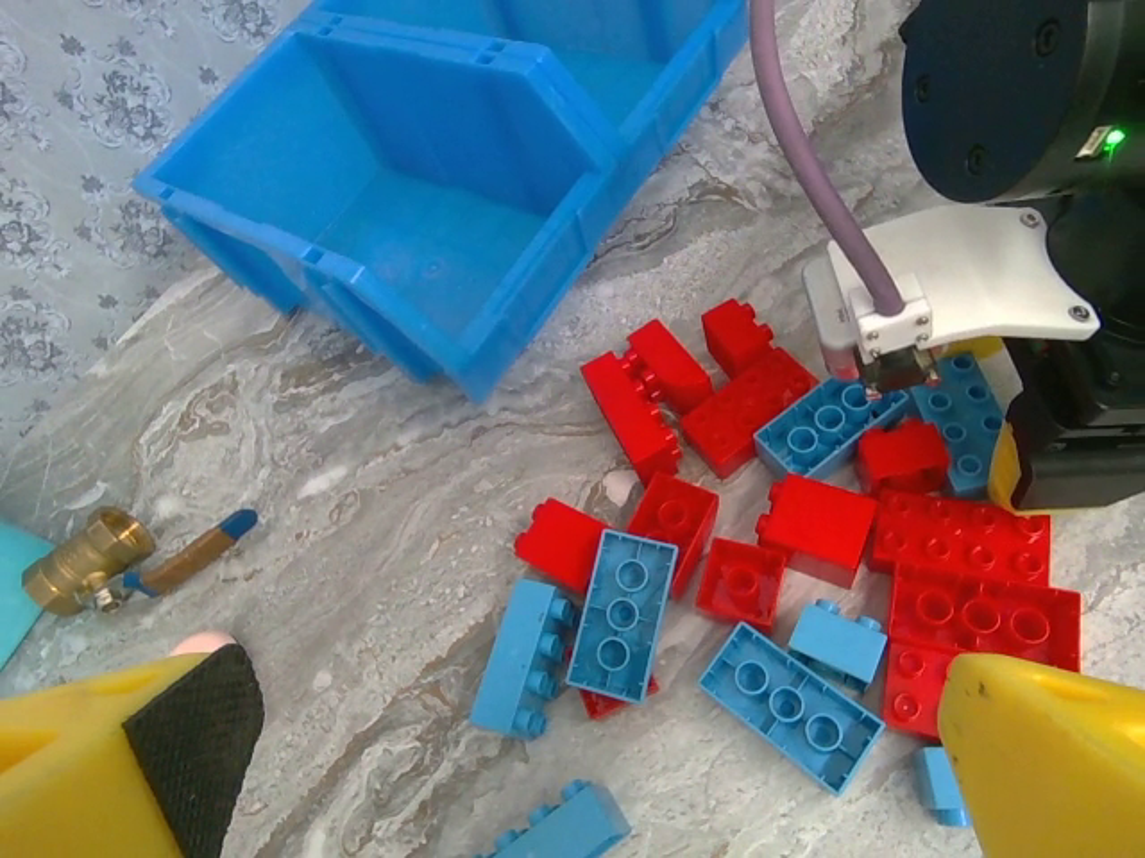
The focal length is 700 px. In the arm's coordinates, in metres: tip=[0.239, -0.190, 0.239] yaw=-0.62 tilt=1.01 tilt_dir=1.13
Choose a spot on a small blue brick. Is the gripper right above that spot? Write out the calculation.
Small blue brick: at (793, 710)
Where the gripper would land: (753, 794)
Error right in the picture ≈ 0.020 m
Error up in the picture ≈ 0.028 m
Picture right, in the arm's axes = (cos(yaw), sin(yaw)) = (cos(-0.62), sin(-0.62)) = (0.814, -0.581)
Picture up, in the arm's axes = (-sin(yaw), cos(yaw)) = (0.581, 0.814)
Move = error right × picture right + error up × picture up = 0.020 × (0.814, -0.581) + 0.028 × (0.581, 0.814) = (0.033, 0.011) m
Goal = tip + move = (0.239, -0.190) + (0.033, 0.011) = (0.272, -0.179) m
Distance to move = √(0.033² + 0.011²) = 0.035 m
Lined up (within 0.02 m)? 0.035 ≥ 0.02, so no
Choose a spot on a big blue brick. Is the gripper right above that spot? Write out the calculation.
Big blue brick: at (523, 671)
Where the gripper would land: (753, 794)
Error right in the picture ≈ -0.086 m
Error up in the picture ≈ 0.046 m
Picture right, in the arm's axes = (cos(yaw), sin(yaw)) = (cos(-0.62), sin(-0.62)) = (0.814, -0.581)
Picture up, in the arm's axes = (-sin(yaw), cos(yaw)) = (0.581, 0.814)
Move = error right × picture right + error up × picture up = -0.086 × (0.814, -0.581) + 0.046 × (0.581, 0.814) = (-0.043, 0.087) m
Goal = tip + move = (0.239, -0.190) + (-0.043, 0.087) = (0.196, -0.103) m
Distance to move = √((-0.043)² + 0.087²) = 0.097 m
Lined up (within 0.02 m)? 0.097 ≥ 0.02, so no
